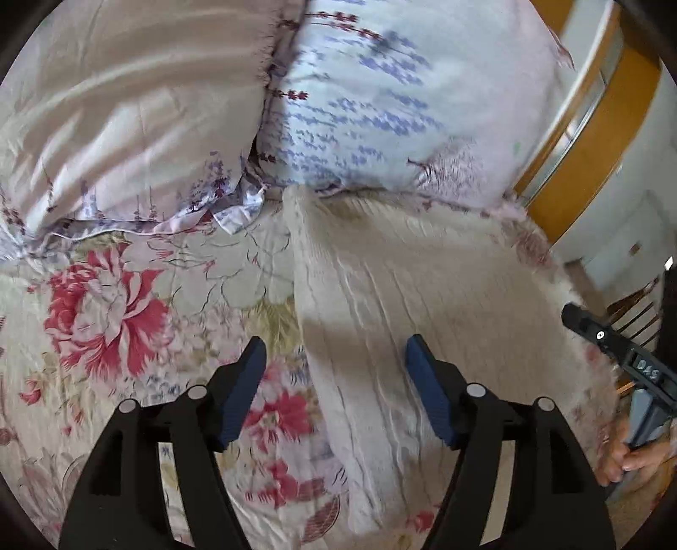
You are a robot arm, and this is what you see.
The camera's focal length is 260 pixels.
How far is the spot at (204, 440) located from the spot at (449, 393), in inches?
3.0in.
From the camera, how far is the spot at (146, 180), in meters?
0.140m.
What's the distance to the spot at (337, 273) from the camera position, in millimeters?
146mm.
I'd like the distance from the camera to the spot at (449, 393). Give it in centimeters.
7.5cm.
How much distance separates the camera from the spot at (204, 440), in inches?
2.1in.
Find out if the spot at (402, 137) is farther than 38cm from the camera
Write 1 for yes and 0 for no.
0
